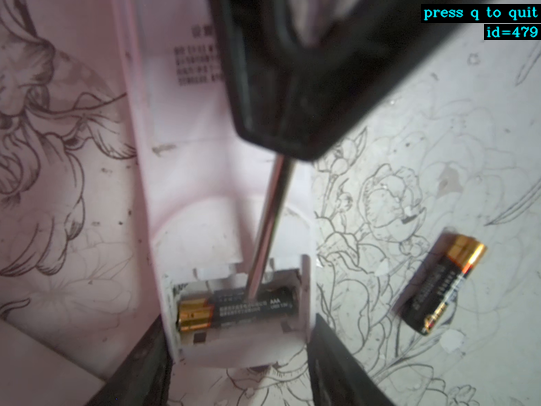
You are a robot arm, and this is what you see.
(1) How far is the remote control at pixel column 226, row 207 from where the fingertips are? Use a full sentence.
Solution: The remote control at pixel column 226, row 207 is located 52 mm from the end effector's fingertips.
